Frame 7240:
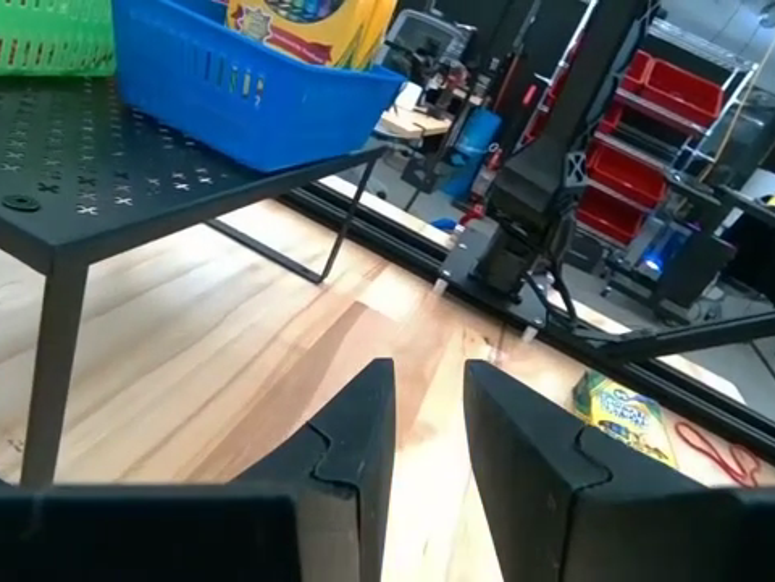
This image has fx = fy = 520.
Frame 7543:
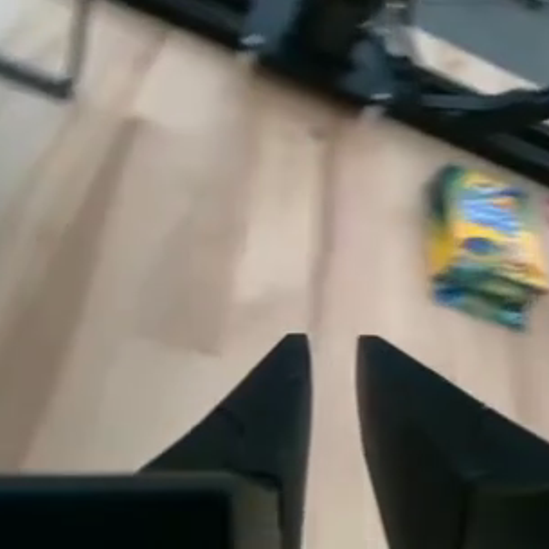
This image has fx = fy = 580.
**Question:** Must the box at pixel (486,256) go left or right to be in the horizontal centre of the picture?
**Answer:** Left.

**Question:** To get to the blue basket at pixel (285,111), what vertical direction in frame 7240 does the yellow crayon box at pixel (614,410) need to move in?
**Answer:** Up.

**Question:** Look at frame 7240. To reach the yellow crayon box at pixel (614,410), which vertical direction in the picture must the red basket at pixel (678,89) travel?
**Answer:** Down.

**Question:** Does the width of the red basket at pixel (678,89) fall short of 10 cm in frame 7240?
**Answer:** Nope.

